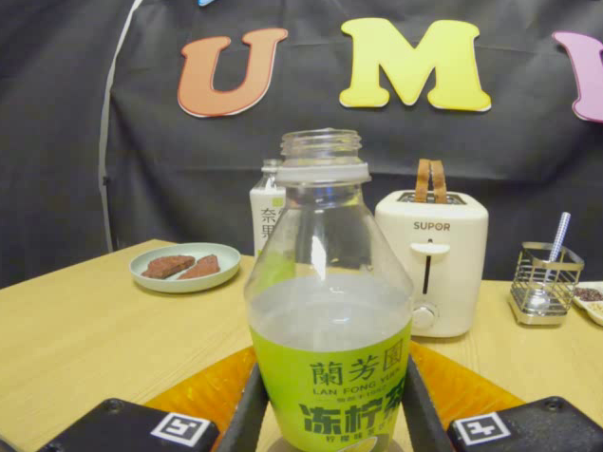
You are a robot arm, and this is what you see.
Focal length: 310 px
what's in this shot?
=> A clear bottle with a bright green label sits between the gripper's fingers at a wooden table, with a toaster, a plate of food and other items behind it against a black cloth backdrop.
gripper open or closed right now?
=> It's open, with its fingers apart on either side of the bottle.
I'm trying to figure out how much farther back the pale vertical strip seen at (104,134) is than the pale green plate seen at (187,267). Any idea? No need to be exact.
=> 24 cm
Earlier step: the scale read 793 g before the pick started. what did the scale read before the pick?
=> 793 g
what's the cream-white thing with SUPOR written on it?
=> a toaster
